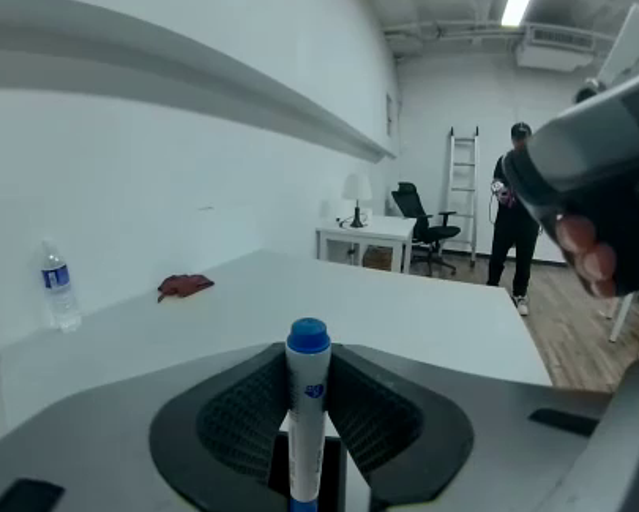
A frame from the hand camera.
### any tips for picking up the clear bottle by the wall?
grip it gently around the middle, don't squeeze

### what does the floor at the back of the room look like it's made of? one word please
wood

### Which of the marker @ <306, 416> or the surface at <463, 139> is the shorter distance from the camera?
The marker @ <306, 416> is nearer.

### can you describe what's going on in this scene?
A gripper is holding a capped marker upright in front of a large white table with a water bottle and a crumpled reddish cloth on it. Behind it there's a smaller white desk with a lamp, a black office chair and a ladder leaning on the wall. A person in dark clothes stands on the right, and part of a hand holding a dark and grey device is visible close to the camera.

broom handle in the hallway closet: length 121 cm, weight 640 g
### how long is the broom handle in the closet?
121 cm

